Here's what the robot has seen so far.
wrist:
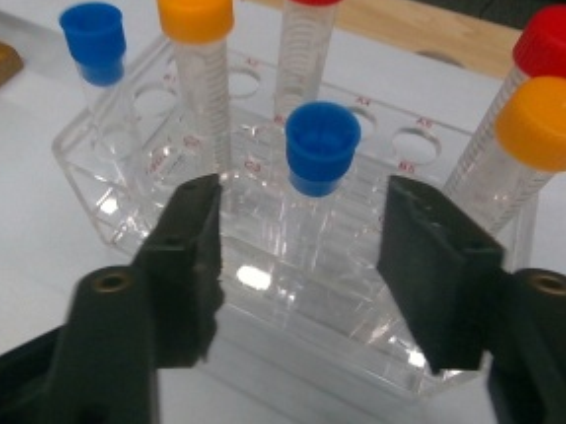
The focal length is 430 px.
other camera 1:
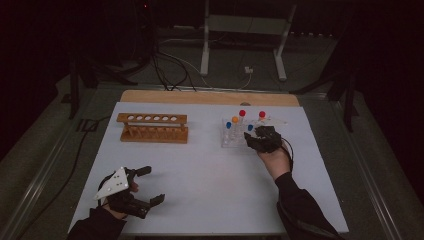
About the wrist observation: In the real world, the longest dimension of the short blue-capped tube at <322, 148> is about 2.2 cm.
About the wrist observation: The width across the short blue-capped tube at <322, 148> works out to 1.5 cm.
